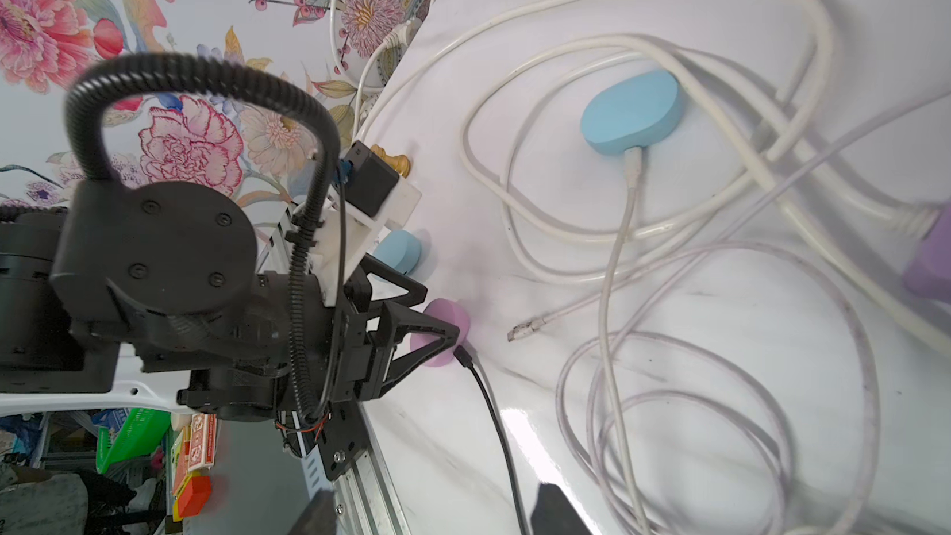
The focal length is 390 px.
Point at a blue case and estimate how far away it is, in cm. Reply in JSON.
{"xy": [632, 110], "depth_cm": 25.5}
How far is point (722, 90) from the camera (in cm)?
24.0
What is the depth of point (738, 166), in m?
0.23
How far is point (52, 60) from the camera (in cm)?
42.9
